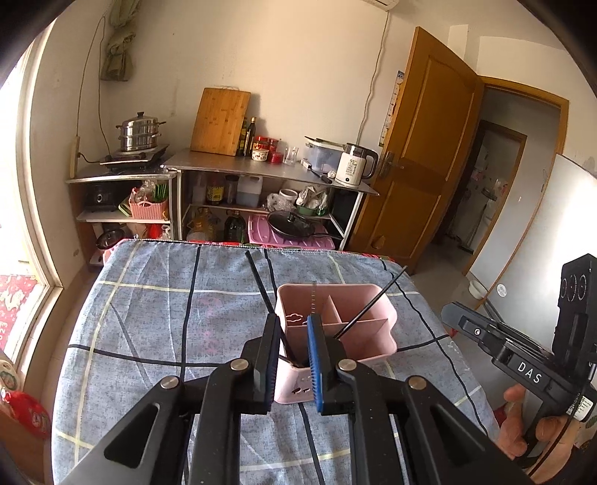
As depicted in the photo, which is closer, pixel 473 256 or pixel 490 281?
pixel 490 281

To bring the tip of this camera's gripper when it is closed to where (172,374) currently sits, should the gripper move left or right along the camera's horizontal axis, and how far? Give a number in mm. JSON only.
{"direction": "left", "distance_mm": 173}

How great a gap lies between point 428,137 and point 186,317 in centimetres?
164.3

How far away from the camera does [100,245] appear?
107.6 centimetres

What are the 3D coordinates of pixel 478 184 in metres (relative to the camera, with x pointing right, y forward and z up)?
(2.859, 2.577, 1.205)

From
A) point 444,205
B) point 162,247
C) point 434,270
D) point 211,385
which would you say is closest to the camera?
point 211,385

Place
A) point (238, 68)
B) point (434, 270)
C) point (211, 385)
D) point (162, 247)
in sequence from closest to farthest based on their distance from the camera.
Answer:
point (211, 385), point (162, 247), point (238, 68), point (434, 270)

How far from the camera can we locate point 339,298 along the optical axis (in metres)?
0.30

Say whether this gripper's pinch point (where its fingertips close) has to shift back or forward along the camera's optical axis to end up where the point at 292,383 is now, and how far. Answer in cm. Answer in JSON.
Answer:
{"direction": "forward", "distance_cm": 11.1}

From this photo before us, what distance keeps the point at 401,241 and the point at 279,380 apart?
1705 millimetres

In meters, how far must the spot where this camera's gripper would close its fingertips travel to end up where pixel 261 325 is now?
0.26

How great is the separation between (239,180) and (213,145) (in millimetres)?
295

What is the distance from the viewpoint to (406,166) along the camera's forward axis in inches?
50.98

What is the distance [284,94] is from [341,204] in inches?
34.21

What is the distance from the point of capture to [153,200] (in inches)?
40.10

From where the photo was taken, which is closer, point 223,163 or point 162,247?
point 162,247

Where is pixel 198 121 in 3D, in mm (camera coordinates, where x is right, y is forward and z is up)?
(-611, 1154, 883)

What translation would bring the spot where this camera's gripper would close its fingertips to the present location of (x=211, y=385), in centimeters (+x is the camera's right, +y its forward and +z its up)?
(-2.8, -6.4, -0.8)

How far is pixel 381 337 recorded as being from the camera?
0.945 ft

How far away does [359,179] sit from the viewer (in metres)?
1.20

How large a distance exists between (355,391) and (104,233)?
66.45 inches

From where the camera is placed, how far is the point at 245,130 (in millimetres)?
1270

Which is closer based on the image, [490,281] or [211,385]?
[211,385]

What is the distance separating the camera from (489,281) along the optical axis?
2.02 meters

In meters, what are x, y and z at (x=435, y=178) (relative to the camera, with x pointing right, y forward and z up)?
(1.039, 1.390, 0.613)

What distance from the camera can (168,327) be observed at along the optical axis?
31.9 cm

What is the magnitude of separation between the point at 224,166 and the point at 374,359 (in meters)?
1.11
